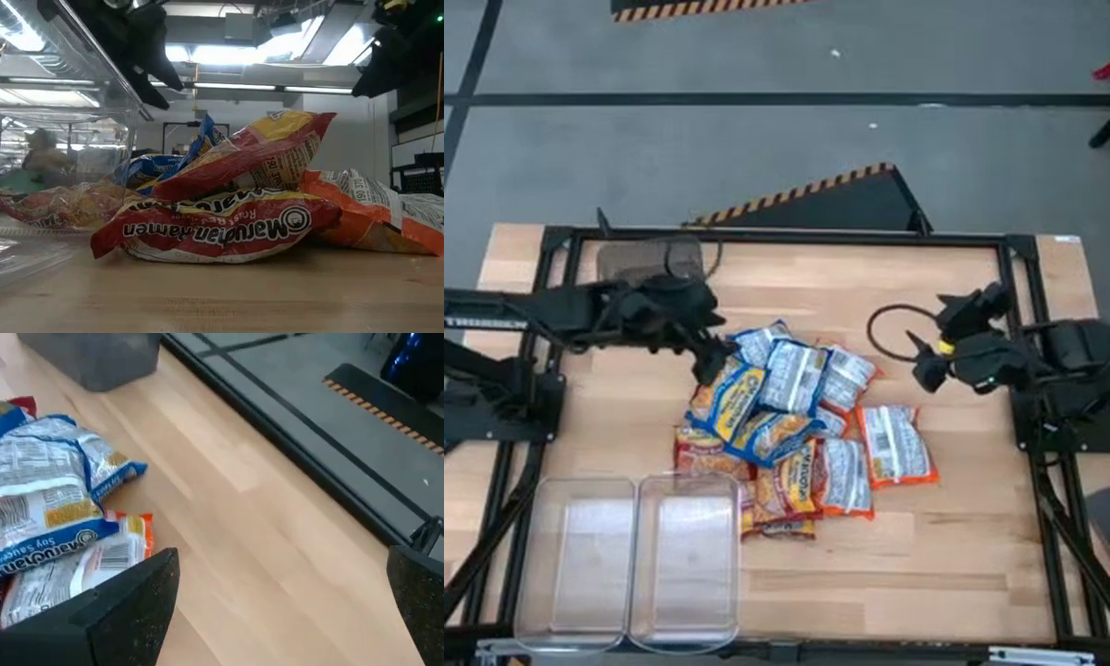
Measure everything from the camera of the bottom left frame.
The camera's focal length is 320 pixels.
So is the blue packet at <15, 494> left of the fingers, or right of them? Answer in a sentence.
With the gripper as reference, the blue packet at <15, 494> sits to the left.
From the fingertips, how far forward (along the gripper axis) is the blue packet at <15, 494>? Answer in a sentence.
Moving straight along its axis, the tool tip reaches the level of the blue packet at <15, 494> after 125 mm.
